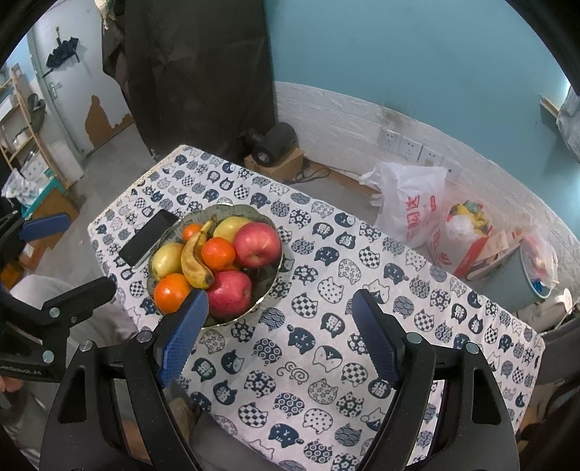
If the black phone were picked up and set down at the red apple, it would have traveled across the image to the right.
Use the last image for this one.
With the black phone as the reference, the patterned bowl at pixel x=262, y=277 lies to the right in the picture.
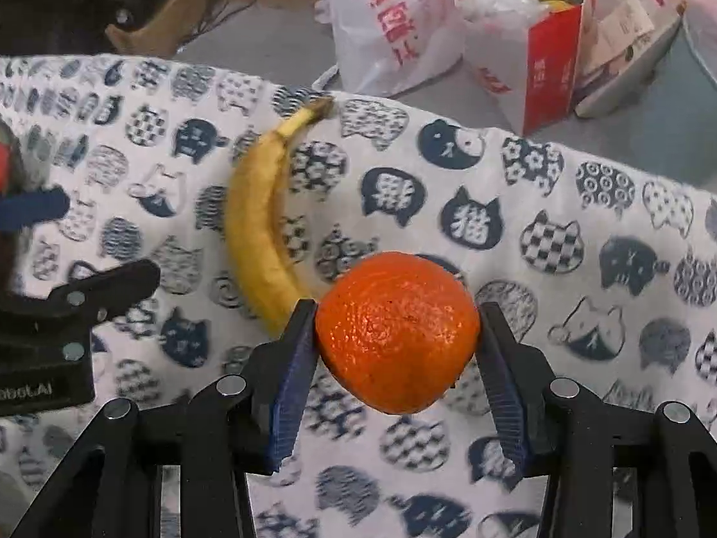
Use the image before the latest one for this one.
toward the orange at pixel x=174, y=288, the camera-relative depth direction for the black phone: closer
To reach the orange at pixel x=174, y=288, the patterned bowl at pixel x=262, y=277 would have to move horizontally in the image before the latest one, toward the left.
